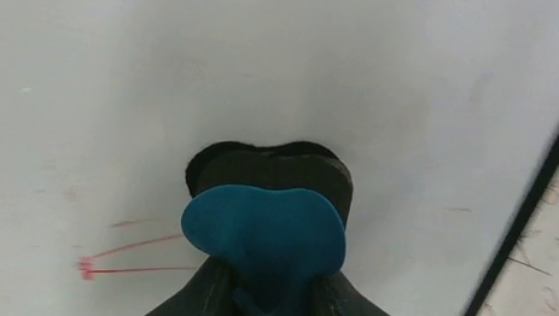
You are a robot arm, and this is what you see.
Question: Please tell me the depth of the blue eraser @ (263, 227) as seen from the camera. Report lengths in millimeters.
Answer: About 117 millimeters.

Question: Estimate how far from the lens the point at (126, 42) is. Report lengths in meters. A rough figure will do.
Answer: The depth is 0.11 meters.

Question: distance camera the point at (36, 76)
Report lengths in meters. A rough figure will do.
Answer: 0.12 meters or so.

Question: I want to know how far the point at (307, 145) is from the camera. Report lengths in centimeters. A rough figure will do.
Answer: Roughly 13 centimeters from the viewpoint.

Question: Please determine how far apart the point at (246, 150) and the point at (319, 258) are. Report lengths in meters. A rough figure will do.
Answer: 0.03 meters or so.

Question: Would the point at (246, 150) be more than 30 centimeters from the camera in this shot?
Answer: nope

